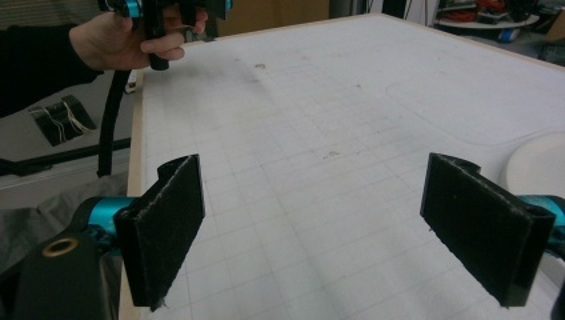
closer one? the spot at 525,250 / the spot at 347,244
spot at 525,250
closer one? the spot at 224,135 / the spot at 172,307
spot at 172,307
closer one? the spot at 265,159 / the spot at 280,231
spot at 280,231
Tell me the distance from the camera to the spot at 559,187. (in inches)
7.6
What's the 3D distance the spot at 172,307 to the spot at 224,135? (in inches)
6.7
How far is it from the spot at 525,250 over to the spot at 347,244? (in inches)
5.0
